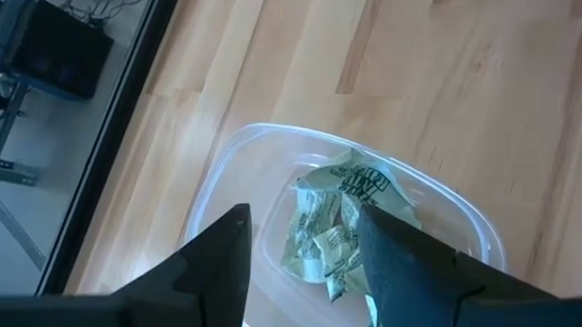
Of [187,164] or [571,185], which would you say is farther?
[187,164]

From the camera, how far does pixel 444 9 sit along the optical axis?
0.203m

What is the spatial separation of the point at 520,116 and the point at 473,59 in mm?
39

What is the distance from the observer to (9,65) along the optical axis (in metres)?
1.884

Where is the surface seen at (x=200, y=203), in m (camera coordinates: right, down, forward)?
(-0.067, 0.029, 0.265)

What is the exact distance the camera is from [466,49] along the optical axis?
190mm

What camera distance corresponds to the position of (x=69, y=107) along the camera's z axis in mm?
2307

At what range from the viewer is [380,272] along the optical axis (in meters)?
0.090

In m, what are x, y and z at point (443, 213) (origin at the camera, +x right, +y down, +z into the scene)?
(0.071, 0.023, 0.174)

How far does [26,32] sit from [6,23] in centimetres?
23.1

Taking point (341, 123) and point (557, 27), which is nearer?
point (557, 27)

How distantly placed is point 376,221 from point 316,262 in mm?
107

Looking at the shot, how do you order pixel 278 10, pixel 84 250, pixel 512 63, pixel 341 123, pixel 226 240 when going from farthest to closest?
pixel 84 250 > pixel 278 10 > pixel 341 123 > pixel 512 63 > pixel 226 240

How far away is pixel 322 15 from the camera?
25.3 cm

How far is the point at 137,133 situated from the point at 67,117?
2352 mm

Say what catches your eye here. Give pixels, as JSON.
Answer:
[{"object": "clear bin", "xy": [247, 153]}]

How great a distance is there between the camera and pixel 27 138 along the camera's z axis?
2.559 m

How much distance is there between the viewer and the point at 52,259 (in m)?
0.345
